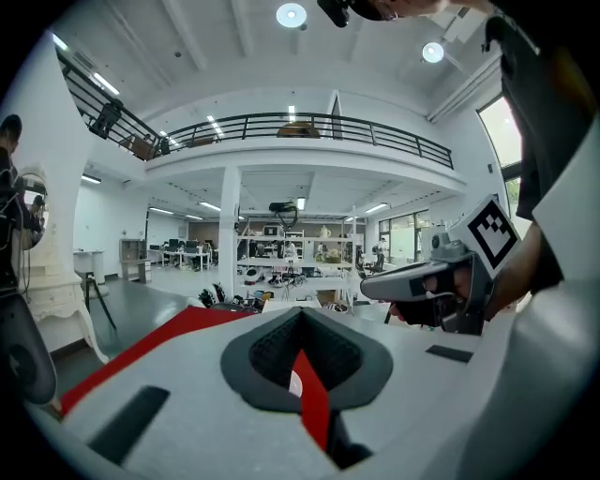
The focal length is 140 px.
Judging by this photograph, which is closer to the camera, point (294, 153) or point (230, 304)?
point (230, 304)

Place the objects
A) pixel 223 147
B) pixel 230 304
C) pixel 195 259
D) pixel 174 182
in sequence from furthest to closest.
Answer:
pixel 195 259 > pixel 174 182 > pixel 223 147 > pixel 230 304

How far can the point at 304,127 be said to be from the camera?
2.352 m

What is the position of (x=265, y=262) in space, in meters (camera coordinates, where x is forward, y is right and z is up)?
(2.331, -0.581, -0.402)

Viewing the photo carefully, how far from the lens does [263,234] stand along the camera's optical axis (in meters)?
2.397

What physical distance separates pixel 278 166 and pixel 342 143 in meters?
1.155

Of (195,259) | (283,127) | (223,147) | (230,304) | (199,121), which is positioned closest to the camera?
(230,304)

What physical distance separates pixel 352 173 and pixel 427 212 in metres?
3.711

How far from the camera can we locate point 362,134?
7.828 ft

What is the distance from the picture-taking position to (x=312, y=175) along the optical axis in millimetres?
3101

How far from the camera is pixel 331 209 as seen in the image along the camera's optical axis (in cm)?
608.4

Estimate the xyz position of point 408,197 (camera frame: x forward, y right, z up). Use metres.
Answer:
(3.964, 3.610, 1.372)

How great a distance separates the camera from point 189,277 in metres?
3.809

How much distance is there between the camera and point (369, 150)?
2.106 metres

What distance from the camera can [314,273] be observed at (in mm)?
3336

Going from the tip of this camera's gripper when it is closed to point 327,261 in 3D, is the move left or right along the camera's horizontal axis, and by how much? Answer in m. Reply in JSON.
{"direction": "right", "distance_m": 0.445}

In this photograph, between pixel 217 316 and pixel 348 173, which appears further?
pixel 348 173

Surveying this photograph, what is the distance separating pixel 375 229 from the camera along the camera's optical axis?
5.878 metres

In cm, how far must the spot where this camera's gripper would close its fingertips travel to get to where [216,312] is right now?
70.9

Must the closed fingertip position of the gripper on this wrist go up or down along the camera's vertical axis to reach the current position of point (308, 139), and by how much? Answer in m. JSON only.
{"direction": "up", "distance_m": 1.706}

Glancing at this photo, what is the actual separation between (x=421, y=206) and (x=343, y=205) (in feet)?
9.410

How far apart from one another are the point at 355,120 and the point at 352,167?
1318 mm

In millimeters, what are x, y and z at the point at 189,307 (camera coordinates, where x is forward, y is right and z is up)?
(582, -573, -363)

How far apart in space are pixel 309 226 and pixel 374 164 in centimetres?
435.7

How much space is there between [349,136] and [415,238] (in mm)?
4454

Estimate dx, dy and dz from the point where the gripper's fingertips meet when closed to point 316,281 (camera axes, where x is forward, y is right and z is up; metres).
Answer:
(2.433, 0.291, -0.752)
